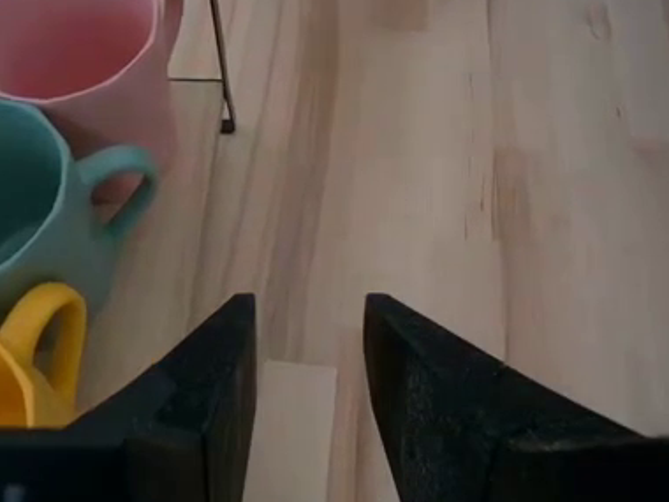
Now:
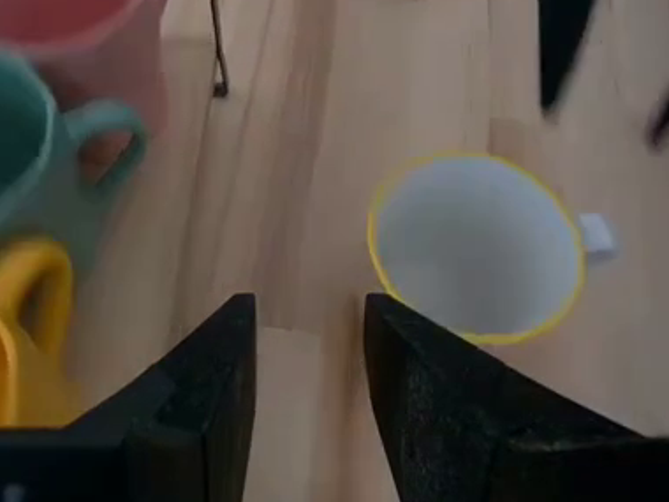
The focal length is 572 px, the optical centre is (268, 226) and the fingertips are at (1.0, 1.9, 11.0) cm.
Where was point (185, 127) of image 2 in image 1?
[194, 166]
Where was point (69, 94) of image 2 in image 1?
[82, 142]
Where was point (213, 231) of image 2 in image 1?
[223, 265]
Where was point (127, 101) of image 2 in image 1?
[138, 144]
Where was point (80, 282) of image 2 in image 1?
[93, 322]
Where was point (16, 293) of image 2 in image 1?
[31, 335]
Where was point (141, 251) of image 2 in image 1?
[153, 288]
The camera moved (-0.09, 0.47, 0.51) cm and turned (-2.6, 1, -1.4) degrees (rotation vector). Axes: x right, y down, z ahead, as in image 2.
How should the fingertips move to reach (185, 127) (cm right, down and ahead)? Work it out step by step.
Same point in image 1: (194, 166)
Lens distortion: small, but the shift is too small to rely on once the turn is undone
Depth ≈ 32.5 cm
Right of the camera = (x - centre x) × depth / focal length = (185 - 268) × 32.5 / 572 = -4.7 cm
Down from the camera = (y - centre y) × depth / focal length = (127 - 226) × 32.5 / 572 = -5.6 cm
Offset = (right, down, depth) - fingertips = (-4.7, -5.6, 32.5) - (1.0, 1.9, 11.0) = (-5.7, -7.5, 21.5) cm
Between the fingers? no
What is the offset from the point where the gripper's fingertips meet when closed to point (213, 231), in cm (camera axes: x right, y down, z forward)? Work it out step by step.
Same point in image 1: (223, 265)
Lens distortion: small
With the camera's turn undone = (223, 265) rotated by (2.6, -1, 1.4) degrees = (212, 238)
Shift in y = 238 - 231 = 7 px, too small to triangulate
Depth ≈ 34.7 cm
Right of the camera = (x - centre x) × depth / focal length = (213 - 268) × 34.7 / 572 = -3.3 cm
Down from the camera = (y - centre y) × depth / focal length = (231 - 226) × 34.7 / 572 = 0.3 cm
Offset = (right, down, depth) - fingertips = (-3.3, 0.3, 34.7) - (1.0, 1.9, 11.0) = (-4.3, -1.6, 23.7) cm
Between the fingers? no
